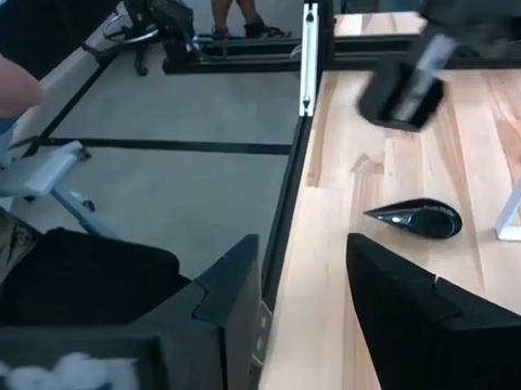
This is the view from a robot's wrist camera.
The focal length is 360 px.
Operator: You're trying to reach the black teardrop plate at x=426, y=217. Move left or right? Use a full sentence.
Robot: In the photo, the black teardrop plate at x=426, y=217 is found to the right of the gripper.
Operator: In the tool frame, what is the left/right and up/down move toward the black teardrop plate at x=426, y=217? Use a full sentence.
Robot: The alignment correction needed for the black teardrop plate at x=426, y=217 in the gripper's own frame is 13.4 cm to the right and 9.0 cm down.
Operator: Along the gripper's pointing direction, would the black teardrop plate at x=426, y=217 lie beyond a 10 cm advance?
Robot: yep
